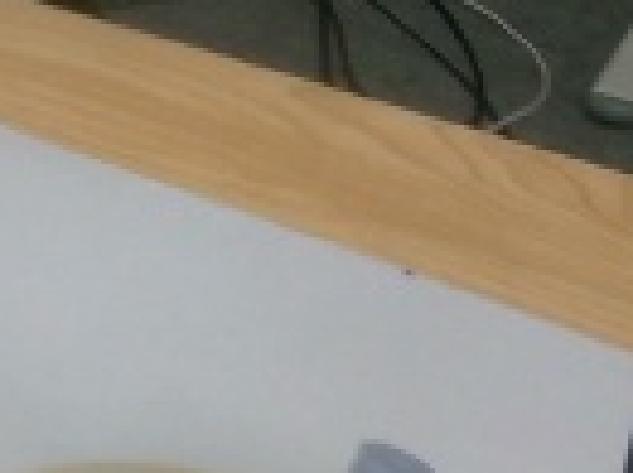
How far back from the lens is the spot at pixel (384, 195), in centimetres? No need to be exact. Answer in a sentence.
The spot at pixel (384, 195) lies at roughly 38cm from the camera.
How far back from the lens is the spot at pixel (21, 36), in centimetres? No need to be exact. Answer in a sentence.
The spot at pixel (21, 36) lies at roughly 44cm from the camera.
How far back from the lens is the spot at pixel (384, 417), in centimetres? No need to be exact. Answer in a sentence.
The spot at pixel (384, 417) lies at roughly 29cm from the camera.
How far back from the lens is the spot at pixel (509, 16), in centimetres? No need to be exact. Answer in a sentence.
The spot at pixel (509, 16) lies at roughly 158cm from the camera.
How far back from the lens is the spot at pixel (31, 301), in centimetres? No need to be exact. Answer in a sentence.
The spot at pixel (31, 301) lies at roughly 31cm from the camera.
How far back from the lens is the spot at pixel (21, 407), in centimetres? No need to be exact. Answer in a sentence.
The spot at pixel (21, 407) lies at roughly 28cm from the camera.
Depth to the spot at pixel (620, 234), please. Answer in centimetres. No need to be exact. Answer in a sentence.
Along the camera's viewing axis, the spot at pixel (620, 234) is 37cm out.
